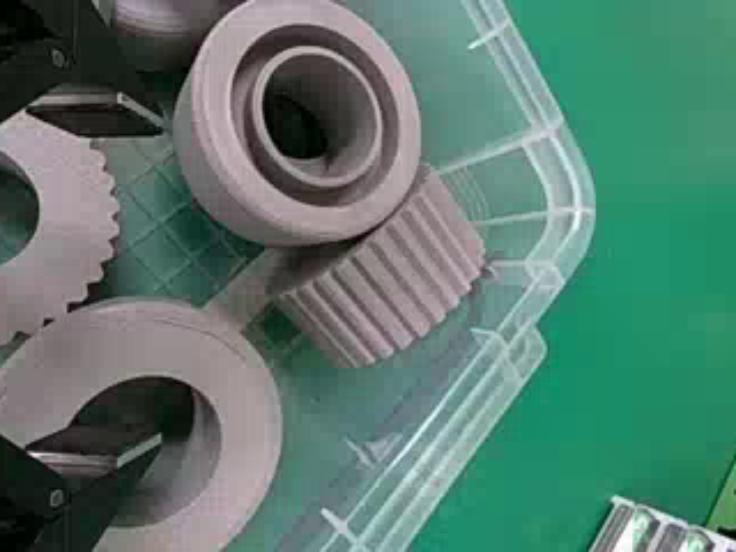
the spot at pixel (300,463) depth ... 0.25 m
closest between the spot at pixel (341,396) and the spot at pixel (732,74) ... the spot at pixel (341,396)
distance from camera to the spot at pixel (136,93) ... 0.14 m
camera range to the spot at pixel (587,226) ... 0.23 m
3D dist the spot at pixel (357,37) to the spot at pixel (341,396) ... 0.17 m
the spot at pixel (371,523) depth ... 0.17 m
